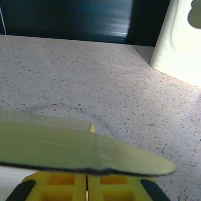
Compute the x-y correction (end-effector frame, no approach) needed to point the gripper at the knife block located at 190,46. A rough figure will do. 18 centimeters to the right, 3 centimeters up
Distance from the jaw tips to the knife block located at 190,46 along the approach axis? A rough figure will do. approx. 23 centimeters
